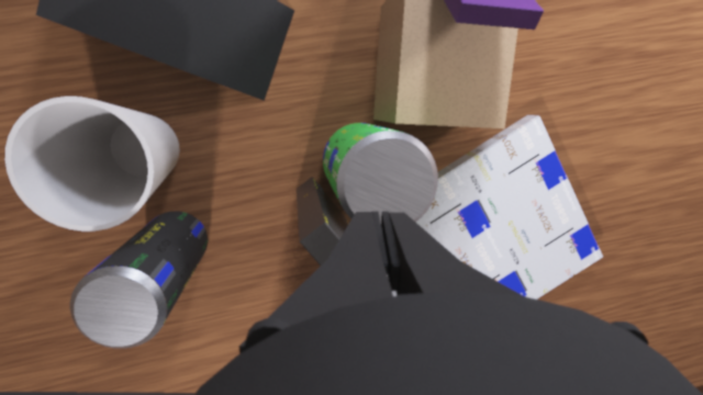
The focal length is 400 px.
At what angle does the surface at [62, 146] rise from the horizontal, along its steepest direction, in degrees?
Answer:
~83 deg.
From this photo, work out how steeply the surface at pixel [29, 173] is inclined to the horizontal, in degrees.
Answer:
~83 deg.
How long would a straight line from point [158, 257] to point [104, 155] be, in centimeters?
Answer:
~12.3 centimetres.
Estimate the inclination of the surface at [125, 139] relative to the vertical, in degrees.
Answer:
~90 deg.
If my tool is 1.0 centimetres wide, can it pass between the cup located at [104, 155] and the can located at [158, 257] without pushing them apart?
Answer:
Yes.
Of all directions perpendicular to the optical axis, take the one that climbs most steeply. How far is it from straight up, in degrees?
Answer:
~75 deg.
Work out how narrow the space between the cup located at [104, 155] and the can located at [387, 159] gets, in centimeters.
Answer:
~11.1 centimetres.
